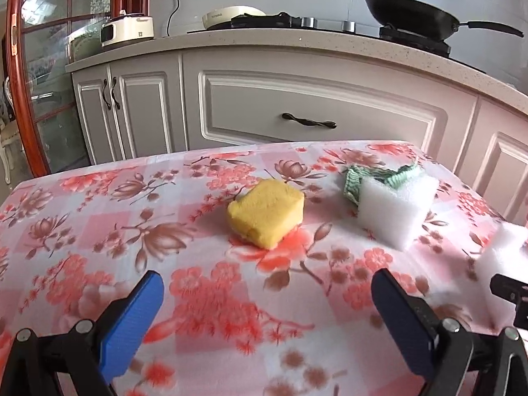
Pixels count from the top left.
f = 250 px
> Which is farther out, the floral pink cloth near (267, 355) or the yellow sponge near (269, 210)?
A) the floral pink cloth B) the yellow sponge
B
